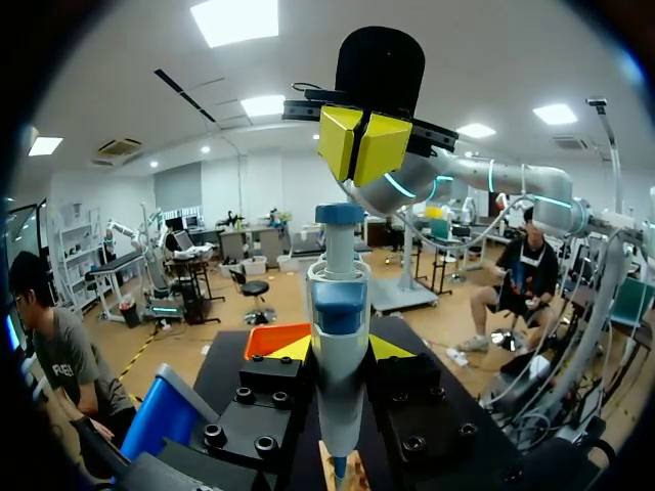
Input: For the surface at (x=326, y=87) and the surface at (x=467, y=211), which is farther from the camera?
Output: the surface at (x=467, y=211)
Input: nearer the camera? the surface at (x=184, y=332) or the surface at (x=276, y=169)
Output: the surface at (x=184, y=332)
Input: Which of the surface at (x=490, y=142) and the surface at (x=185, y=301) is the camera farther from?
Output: the surface at (x=490, y=142)
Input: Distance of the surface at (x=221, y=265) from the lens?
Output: 3.35 m
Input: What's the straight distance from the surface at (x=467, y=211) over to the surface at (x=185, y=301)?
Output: 5.60 m
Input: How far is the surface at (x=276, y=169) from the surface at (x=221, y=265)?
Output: 2.58 m
